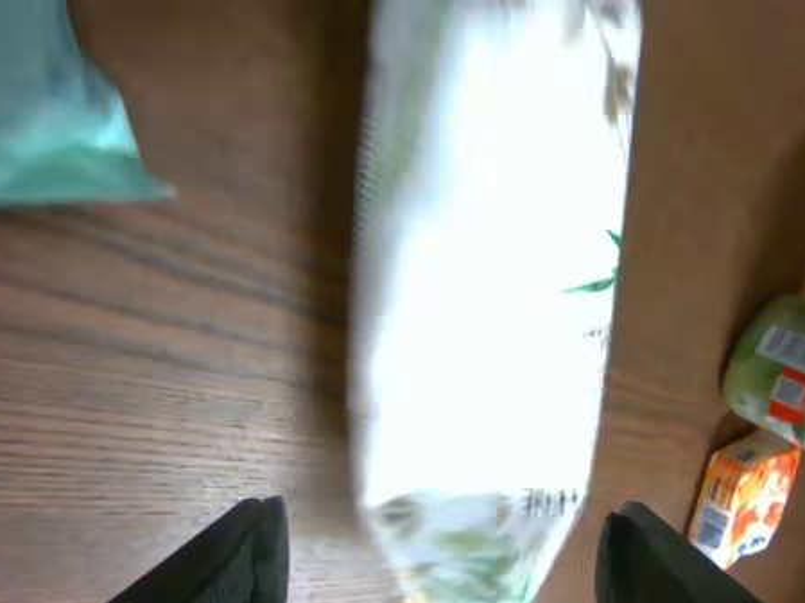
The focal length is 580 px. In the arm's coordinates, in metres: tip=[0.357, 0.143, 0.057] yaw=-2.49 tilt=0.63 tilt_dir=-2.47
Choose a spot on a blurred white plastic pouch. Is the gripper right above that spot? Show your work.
Blurred white plastic pouch: pixel (484, 305)
Where the gripper would land: (278, 373)
Offset right in the picture ≈ 0.046 m
Offset up in the picture ≈ 0.015 m
Picture right, in the arm's axes = (cos(yaw), sin(yaw)) = (cos(-2.49), sin(-2.49)) = (-0.795, -0.606)
Picture up, in the arm's axes = (-sin(yaw), cos(yaw)) = (0.606, -0.795)
Move = offset right × picture right + offset up × picture up = 0.046 × (-0.795, -0.606) + 0.015 × (0.606, -0.795) = (-0.027, -0.040) m
Target = tip + move = (0.357, 0.143) + (-0.027, -0.040) = (0.330, 0.103) m
Distance to move = √((-0.027)² + (-0.040)²) = 0.048 m
Lined up (within 0.02 m)? 0.048 ≥ 0.02, so no
